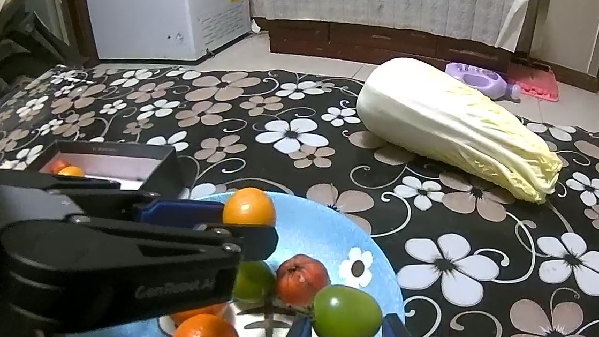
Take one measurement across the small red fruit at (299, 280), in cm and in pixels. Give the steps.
True span ≈ 3.1 cm
Edges: (281, 299), (318, 261)
Span in the image = √((318 - 281)² + (299 - 261)²) = 53 px
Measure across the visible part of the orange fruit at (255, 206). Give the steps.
True span ≈ 2.8 cm
Edges: (224, 205), (273, 207)
Span in the image = √((273 - 224)² + (207 - 205)²) = 49 px
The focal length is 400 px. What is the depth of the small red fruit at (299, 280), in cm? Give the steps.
Distance from the camera = focal length × true span / span in the image = 400 × 3.1 / 53 = 23.4 cm
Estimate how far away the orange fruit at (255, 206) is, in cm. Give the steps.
Distance from the camera = focal length × true span / span in the image = 400 × 2.8 / 49 = 22.9 cm
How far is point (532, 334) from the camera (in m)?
0.241
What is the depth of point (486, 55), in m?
1.522
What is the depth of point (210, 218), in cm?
22.2
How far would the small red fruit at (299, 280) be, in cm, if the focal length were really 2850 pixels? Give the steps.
Distance from the camera = focal length × true span / span in the image = 2850 × 3.1 / 53 = 166.7 cm
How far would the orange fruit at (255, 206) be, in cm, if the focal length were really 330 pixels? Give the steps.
Distance from the camera = focal length × true span / span in the image = 330 × 2.8 / 49 = 18.9 cm
